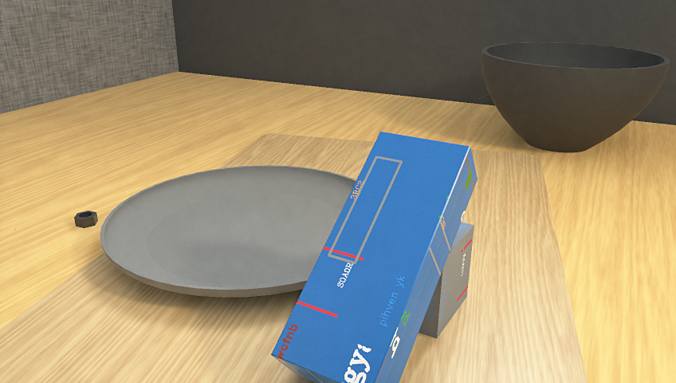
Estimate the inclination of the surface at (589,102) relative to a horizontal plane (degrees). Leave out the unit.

68

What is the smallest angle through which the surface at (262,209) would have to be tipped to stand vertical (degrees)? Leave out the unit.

90

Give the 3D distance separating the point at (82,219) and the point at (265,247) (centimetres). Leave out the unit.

13.1

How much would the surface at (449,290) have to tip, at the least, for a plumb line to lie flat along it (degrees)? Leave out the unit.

0

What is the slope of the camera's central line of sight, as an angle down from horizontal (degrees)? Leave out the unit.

22

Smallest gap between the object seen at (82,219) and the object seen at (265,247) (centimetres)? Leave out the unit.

1.9

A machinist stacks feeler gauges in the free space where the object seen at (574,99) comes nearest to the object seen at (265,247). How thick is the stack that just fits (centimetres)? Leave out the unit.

17.9

